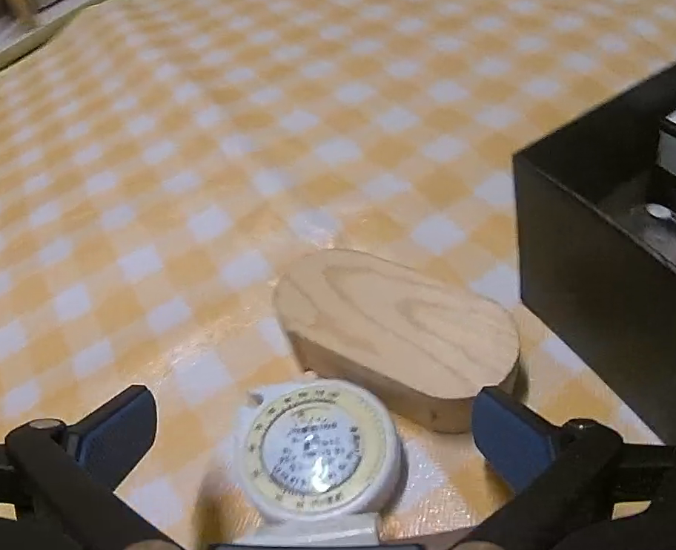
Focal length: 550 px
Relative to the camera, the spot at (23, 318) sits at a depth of 24.2 centimetres.
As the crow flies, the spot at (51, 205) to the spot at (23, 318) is 8.4 centimetres.
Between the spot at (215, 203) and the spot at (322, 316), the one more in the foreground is the spot at (322, 316).
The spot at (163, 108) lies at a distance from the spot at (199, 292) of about 16.5 centimetres.
